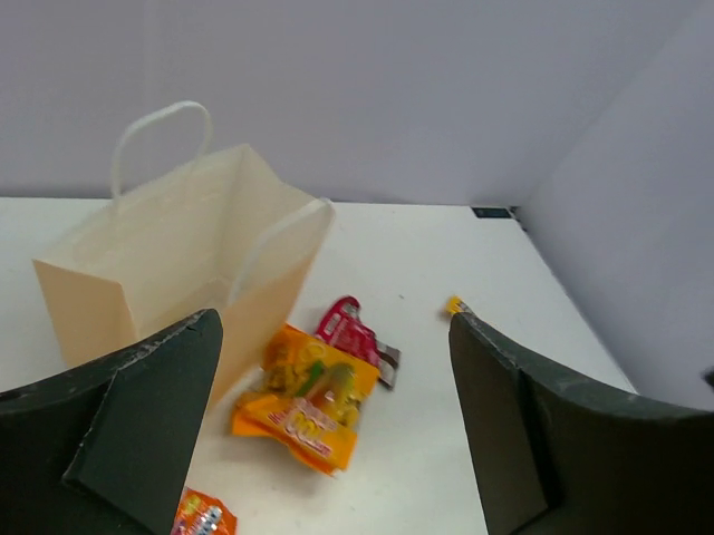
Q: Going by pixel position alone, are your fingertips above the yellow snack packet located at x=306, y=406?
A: Yes.
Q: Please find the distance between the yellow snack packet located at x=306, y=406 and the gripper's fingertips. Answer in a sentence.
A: The gap between the jaw tips and the yellow snack packet located at x=306, y=406 is about 349 mm.
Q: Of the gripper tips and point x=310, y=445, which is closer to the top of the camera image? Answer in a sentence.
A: The gripper tips are nearer the top of the camera image than point x=310, y=445.
